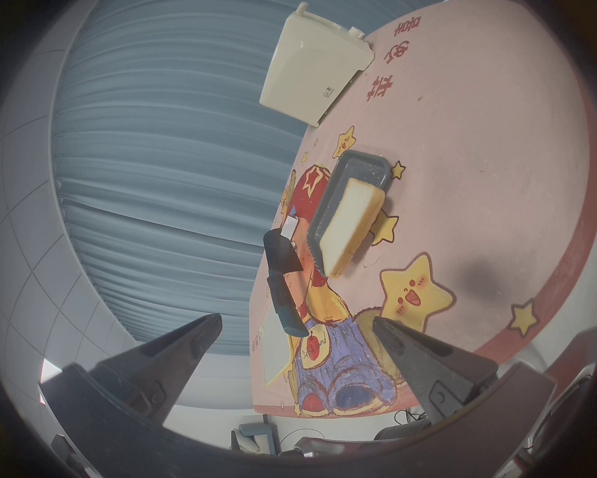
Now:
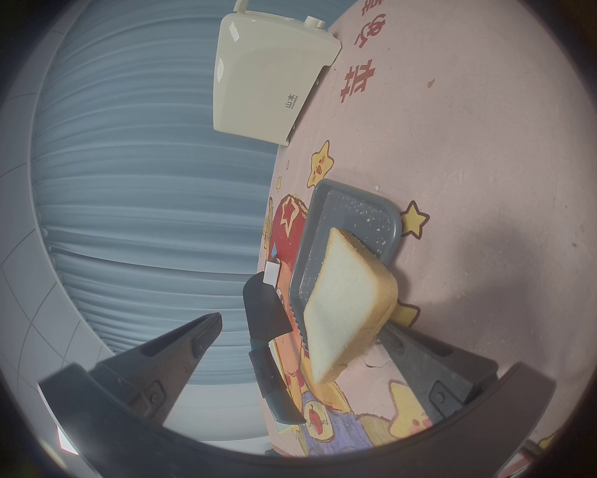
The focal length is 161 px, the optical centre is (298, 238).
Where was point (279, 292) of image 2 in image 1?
[293, 244]
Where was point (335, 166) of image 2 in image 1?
[356, 143]
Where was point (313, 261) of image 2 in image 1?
[331, 207]
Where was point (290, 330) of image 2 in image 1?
[301, 269]
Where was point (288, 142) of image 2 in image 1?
[319, 124]
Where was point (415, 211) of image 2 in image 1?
[399, 165]
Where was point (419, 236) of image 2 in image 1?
[400, 178]
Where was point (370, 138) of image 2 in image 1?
[381, 127]
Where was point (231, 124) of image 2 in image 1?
[275, 101]
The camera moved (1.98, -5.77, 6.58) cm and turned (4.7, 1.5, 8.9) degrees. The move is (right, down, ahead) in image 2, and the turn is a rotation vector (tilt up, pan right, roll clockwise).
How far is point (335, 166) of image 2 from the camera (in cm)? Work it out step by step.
Same point in image 1: (356, 143)
Lens distortion: too large to triangulate
Depth: about 14.7 cm
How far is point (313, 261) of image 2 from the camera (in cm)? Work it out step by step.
Same point in image 1: (331, 207)
Lens distortion: small
Without the rotation = (331, 207) rotated by (-4.7, -1.5, -8.9) degrees = (322, 216)
Disparity in y = 216 - 261 = -45 px
Pixels from centre = 216 - 238 = -22 px
Depth = (focal length * move down - pixels from centre * move ahead) / disparity = (161 * (-5.77) - (-22) * 6.58) / (-45) = (-928.97 - (-144.76)) / (-45) = -784.21 / (-45) = 17.4 cm
